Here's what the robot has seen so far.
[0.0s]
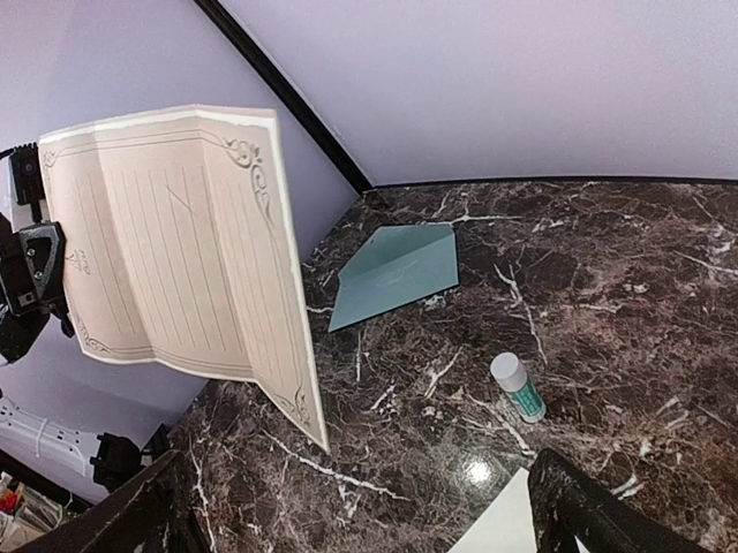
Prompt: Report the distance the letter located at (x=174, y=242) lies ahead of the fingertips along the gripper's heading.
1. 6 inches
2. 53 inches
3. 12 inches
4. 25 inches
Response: 1.

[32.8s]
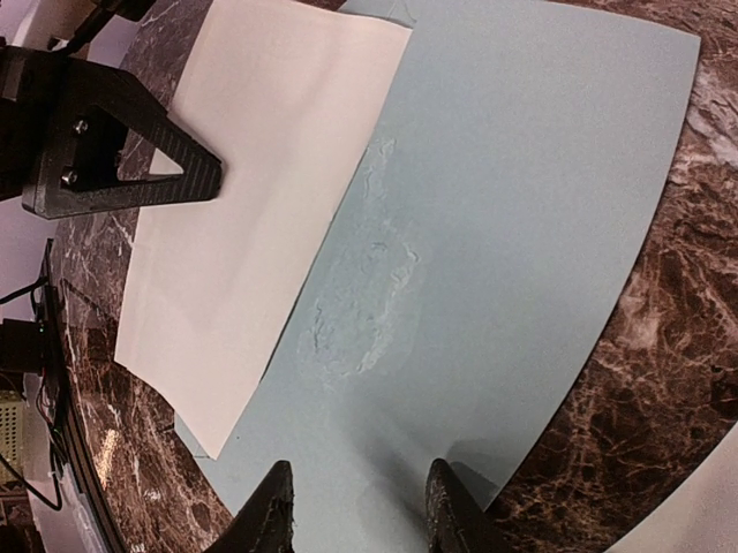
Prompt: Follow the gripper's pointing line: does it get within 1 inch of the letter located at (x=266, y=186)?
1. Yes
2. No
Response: 2.

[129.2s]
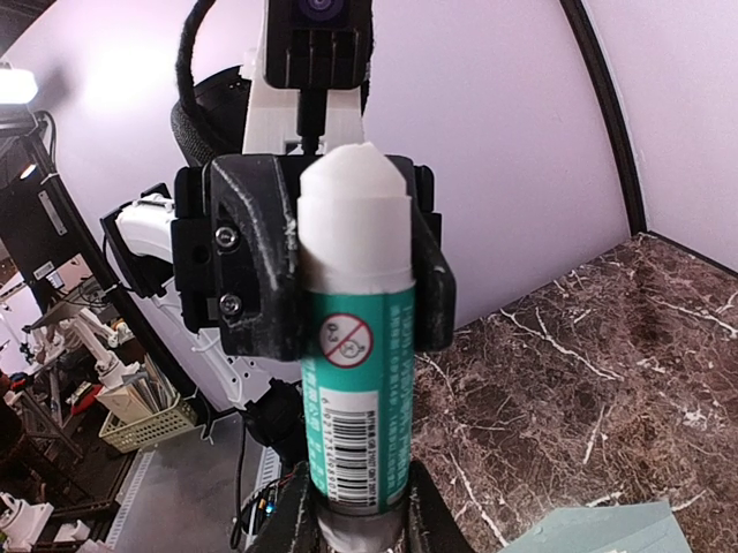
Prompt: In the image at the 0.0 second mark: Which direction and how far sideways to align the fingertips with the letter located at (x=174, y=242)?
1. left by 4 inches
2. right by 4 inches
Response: 1.

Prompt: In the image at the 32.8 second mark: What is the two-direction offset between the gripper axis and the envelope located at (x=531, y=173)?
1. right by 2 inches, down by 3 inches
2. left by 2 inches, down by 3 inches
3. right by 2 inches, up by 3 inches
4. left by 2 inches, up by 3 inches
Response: 3.

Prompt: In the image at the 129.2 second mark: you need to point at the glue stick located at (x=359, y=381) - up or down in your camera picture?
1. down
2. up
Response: 2.

